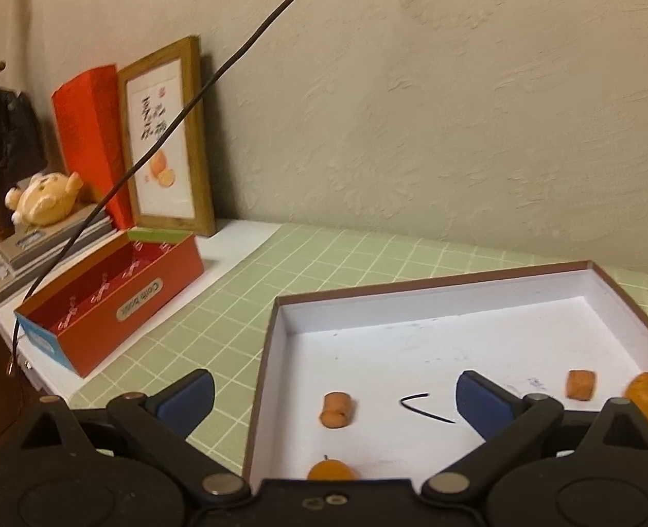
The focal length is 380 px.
Query: farther from camera: the point at (632,443) or the point at (222,155)?
Result: point at (222,155)
Query: In this picture, how far from the camera is the point at (300,404)? [meters] A rough figure will do. Digits only.
Result: 0.30
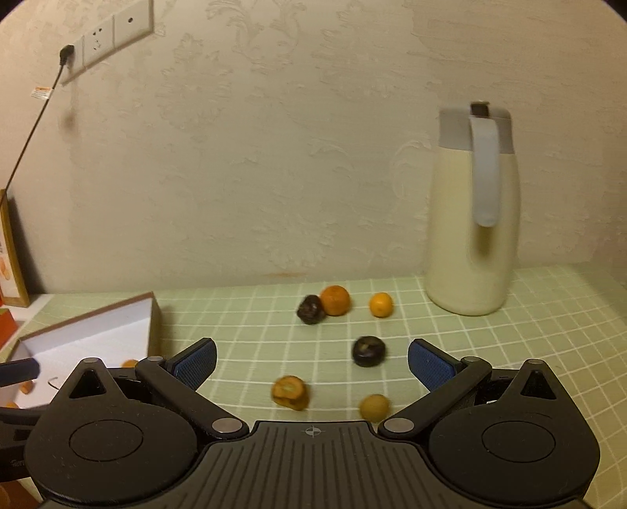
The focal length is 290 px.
Query: In this picture, how far from the camera is the point at (373,118)? [meters] A rough figure will do. Digits only.
Result: 0.39
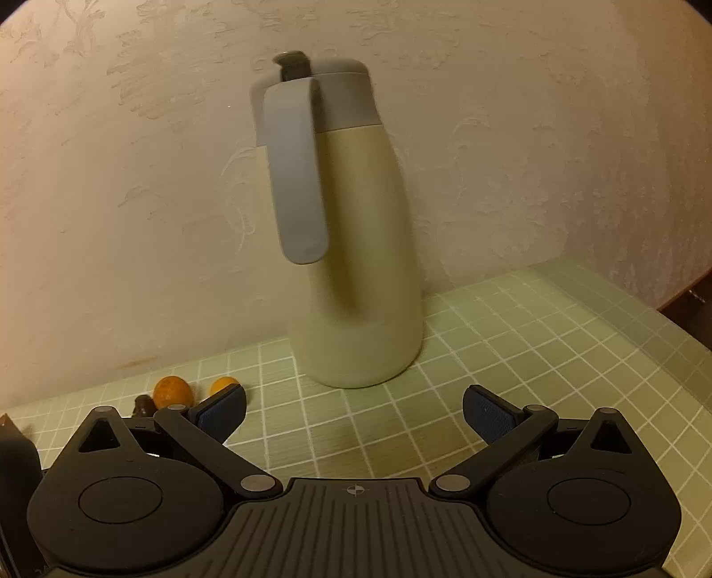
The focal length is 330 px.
Query: In this picture, how far from the camera is the point at (184,259)? [meters] A rough figure will do. Digits only.
Result: 0.34
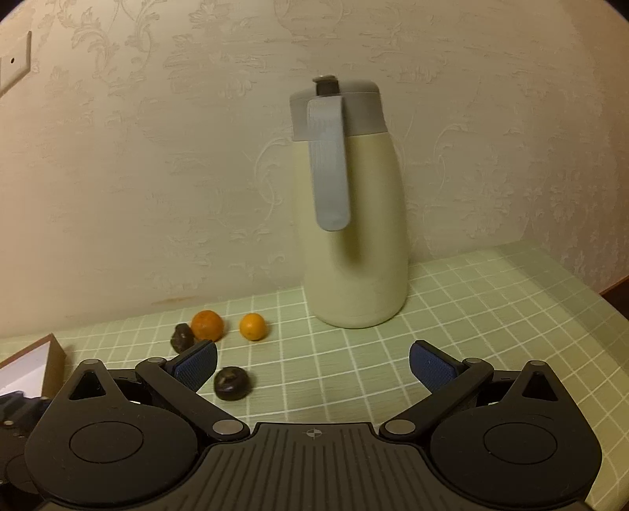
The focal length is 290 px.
Query: In this picture, how far from the camera is the point at (92,119)? [meters] A rough figure will do. Digits only.
Result: 0.30
